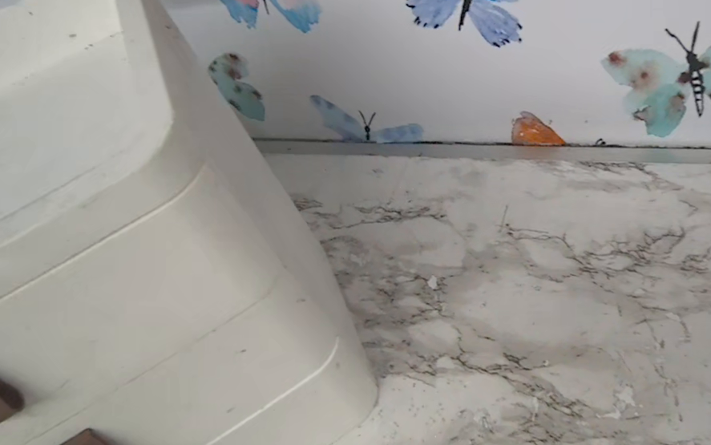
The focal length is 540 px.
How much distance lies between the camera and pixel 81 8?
36.0 cm

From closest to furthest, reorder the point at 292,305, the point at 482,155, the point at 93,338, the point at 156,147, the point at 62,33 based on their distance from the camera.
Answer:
the point at 156,147 < the point at 93,338 < the point at 292,305 < the point at 62,33 < the point at 482,155

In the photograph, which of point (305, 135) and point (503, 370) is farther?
point (305, 135)

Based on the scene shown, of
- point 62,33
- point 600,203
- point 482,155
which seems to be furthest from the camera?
point 482,155

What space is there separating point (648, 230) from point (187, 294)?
0.34m

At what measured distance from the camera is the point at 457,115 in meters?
0.56

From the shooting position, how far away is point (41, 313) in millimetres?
265

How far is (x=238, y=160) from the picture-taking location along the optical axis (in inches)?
13.42

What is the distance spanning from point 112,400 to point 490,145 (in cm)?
39.8

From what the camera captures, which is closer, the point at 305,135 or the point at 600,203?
the point at 600,203

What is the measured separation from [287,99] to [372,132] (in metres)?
0.11

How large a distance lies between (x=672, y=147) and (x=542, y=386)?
0.26 m

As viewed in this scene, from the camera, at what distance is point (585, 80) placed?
18.20 inches

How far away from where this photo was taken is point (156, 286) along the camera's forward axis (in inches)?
10.88

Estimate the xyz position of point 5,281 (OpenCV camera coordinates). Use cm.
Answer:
(-13.9, 2.2, 25.1)

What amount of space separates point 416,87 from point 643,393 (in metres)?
0.35

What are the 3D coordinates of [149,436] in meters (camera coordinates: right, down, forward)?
(-0.112, 0.113, 0.334)

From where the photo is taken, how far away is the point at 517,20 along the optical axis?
455 mm

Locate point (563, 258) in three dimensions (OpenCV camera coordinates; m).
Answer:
(0.175, 0.028, 0.423)

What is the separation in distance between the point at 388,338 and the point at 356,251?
0.10 metres

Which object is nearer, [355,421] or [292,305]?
[292,305]

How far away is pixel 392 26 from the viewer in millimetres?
519

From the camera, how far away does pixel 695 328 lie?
1.129 feet
